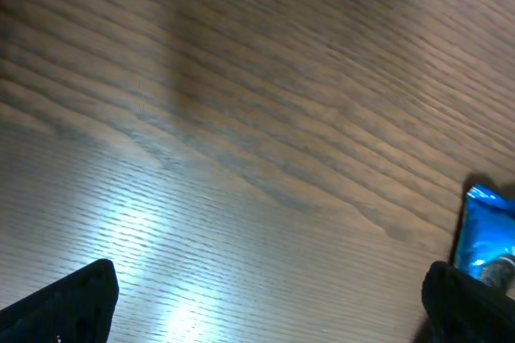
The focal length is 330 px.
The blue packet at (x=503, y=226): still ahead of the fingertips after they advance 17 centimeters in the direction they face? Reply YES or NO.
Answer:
NO
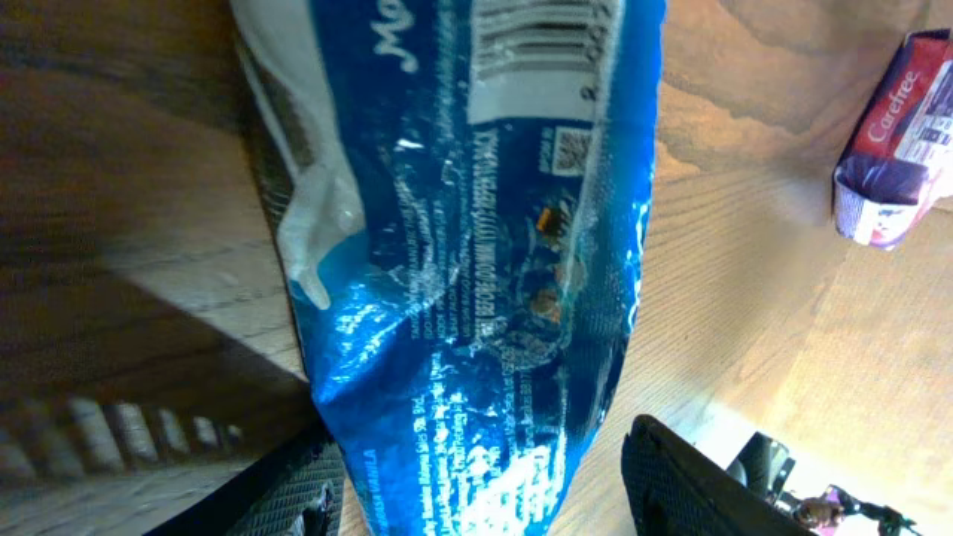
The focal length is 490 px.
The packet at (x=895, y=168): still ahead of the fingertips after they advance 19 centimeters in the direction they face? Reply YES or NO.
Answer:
YES
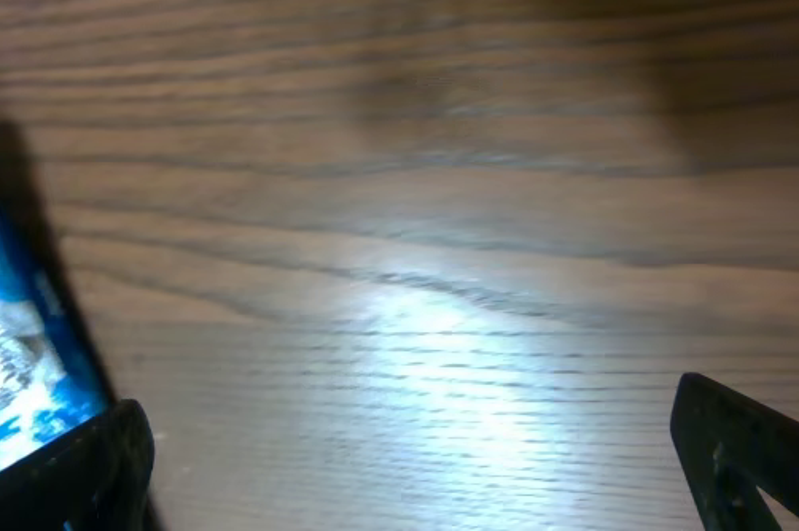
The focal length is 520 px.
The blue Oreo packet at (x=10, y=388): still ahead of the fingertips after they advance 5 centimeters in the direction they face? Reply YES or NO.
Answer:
YES
